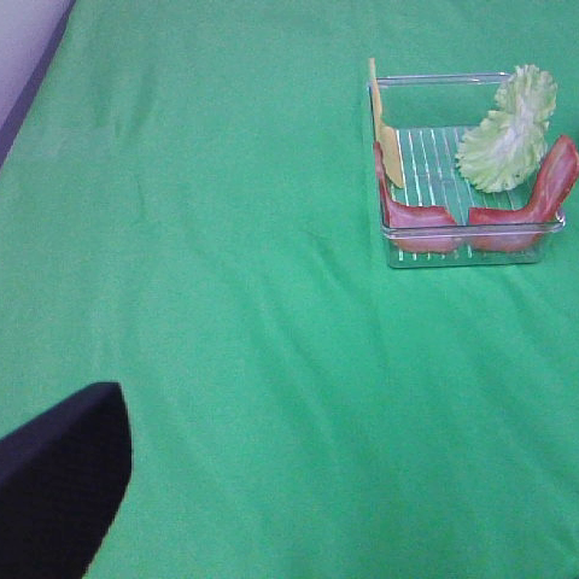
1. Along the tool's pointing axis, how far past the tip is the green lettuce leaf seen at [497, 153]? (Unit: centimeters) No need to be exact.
40 cm
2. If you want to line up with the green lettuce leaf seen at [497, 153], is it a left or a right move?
Right
